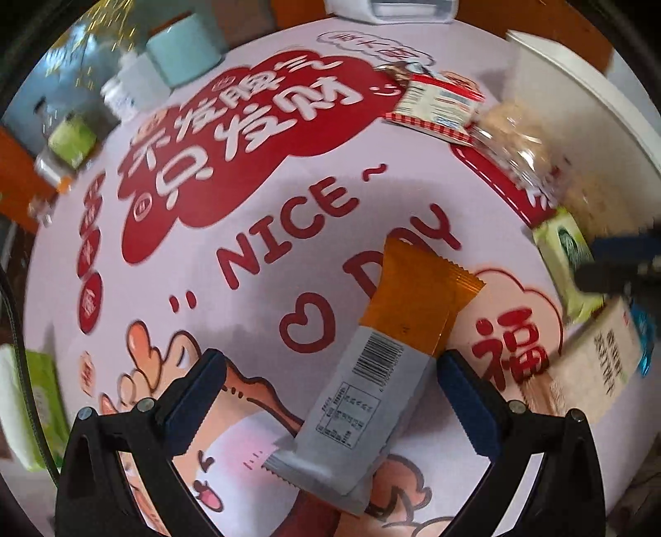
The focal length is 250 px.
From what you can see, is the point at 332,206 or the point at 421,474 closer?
the point at 421,474

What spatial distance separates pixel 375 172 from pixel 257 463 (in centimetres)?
18.8

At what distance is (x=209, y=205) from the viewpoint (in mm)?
166

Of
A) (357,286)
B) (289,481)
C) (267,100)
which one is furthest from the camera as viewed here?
(267,100)

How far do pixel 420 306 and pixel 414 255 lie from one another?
1.01 inches

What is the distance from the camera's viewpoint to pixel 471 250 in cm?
12.8

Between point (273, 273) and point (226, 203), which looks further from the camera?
point (226, 203)

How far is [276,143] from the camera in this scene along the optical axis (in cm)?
17.8

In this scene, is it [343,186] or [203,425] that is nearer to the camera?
[203,425]

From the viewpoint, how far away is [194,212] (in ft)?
0.546

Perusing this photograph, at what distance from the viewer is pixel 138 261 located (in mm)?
161

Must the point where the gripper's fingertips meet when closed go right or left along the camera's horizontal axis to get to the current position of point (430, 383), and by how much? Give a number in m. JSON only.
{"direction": "right", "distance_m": 0.050}

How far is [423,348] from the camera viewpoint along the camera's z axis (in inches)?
3.86

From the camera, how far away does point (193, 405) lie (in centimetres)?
7.6

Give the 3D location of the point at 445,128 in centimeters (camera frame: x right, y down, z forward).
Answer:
(8.4, -11.0, 14.6)

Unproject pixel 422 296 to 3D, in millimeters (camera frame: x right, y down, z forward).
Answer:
(41, 7, 107)

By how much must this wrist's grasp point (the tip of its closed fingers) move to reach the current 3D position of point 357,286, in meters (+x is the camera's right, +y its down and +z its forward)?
(0.015, -0.032, 0.001)

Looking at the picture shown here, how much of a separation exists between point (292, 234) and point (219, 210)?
0.062 metres

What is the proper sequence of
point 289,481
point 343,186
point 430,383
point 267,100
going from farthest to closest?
1. point 267,100
2. point 343,186
3. point 430,383
4. point 289,481

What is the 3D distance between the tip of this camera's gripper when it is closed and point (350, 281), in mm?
36

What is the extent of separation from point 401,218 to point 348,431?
11.5cm

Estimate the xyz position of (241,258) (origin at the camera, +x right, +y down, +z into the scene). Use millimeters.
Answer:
(-52, -13, 146)

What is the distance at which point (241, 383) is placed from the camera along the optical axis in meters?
0.122

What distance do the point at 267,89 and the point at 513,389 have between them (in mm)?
336

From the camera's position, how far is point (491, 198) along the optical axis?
0.138 m

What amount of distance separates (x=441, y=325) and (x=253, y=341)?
94 mm

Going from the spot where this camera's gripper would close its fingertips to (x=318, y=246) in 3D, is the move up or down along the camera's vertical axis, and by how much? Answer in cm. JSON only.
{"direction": "up", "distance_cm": 5.4}
